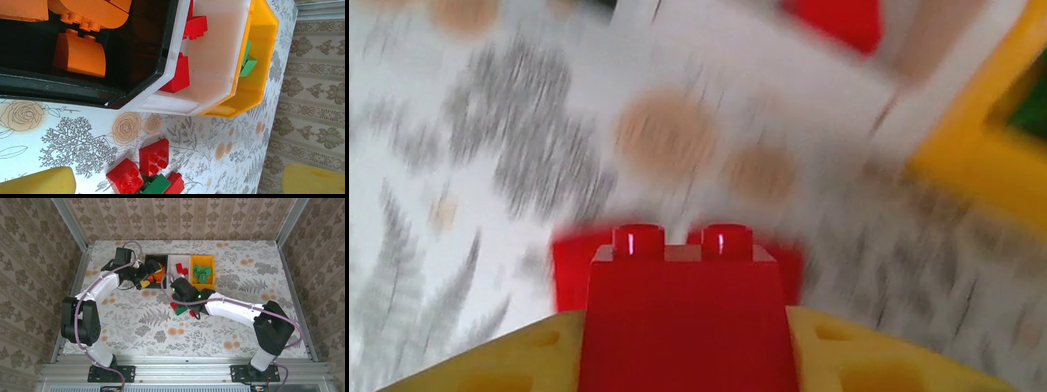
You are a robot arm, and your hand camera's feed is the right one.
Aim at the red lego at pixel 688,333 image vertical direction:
up
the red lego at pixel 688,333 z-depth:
0.078 metres
